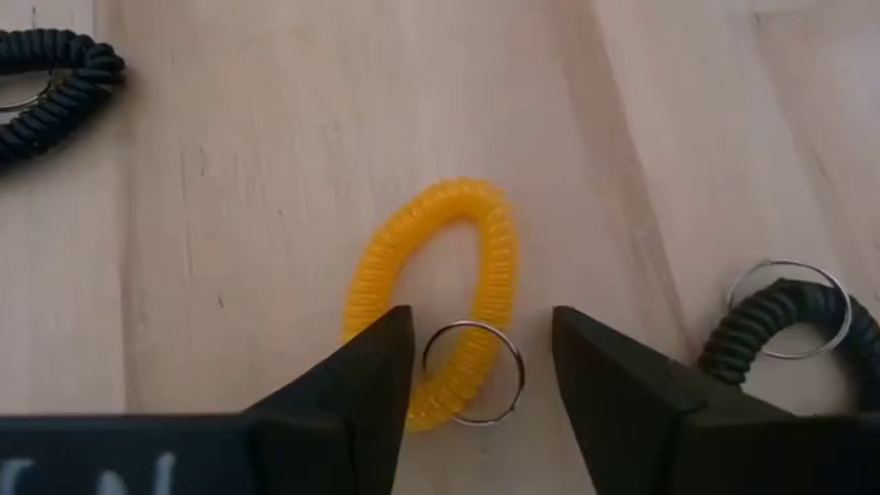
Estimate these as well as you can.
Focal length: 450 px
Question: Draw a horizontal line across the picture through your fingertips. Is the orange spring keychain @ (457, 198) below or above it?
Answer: above

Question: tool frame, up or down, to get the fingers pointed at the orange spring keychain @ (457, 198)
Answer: up

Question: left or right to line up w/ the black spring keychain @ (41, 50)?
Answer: left

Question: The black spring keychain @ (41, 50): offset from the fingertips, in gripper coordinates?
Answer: left 11.2cm, up 6.5cm and forward 2.6cm

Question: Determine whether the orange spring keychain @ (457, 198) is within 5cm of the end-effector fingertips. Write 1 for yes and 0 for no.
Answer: 1

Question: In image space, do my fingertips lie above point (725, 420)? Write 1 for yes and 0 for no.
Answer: 1

